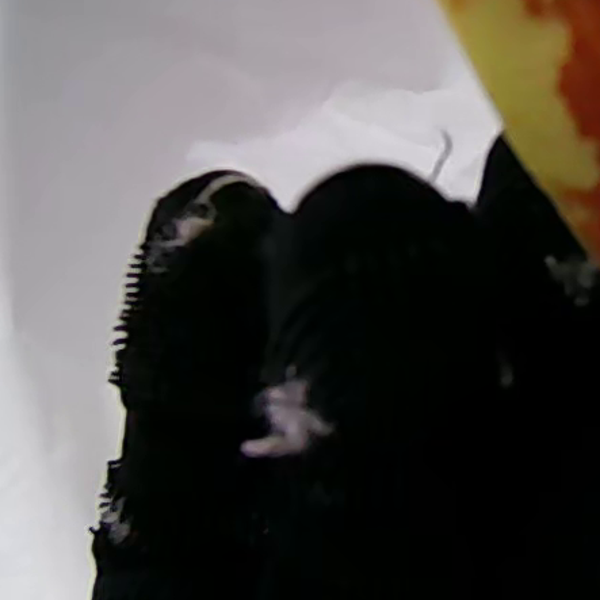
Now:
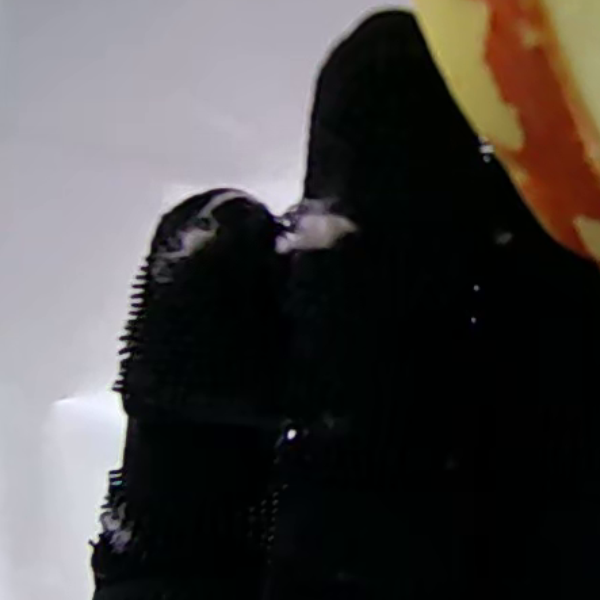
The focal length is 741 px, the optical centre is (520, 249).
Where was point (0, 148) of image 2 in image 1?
[31, 126]
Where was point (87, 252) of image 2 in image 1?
[124, 219]
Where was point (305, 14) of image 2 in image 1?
out of view
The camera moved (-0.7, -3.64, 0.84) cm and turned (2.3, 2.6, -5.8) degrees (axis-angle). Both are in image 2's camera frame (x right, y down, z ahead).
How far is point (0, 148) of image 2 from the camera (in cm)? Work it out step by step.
Same point in image 1: (31, 126)
Lens distortion: small
Without the rotation = (31, 126) rotated by (-2.3, -2.6, 5.8) degrees = (-1, 101)
Disparity in y = 101 - 148 = -47 px
Pixels from centre = 101 - 249 = -148 px
Depth = (focal length * move down - pixels from centre * move ahead) / disparity = (741 * (-3.64) - (-148) * 0.84) / (-47) = (-2697.24 - (-124.32)) / (-47) = -2572.92 / (-47) = 54.7 cm
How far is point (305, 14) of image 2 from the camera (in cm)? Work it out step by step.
Same point in image 1: out of view, so can't triangulate
Estimated depth ~ 53.4 cm
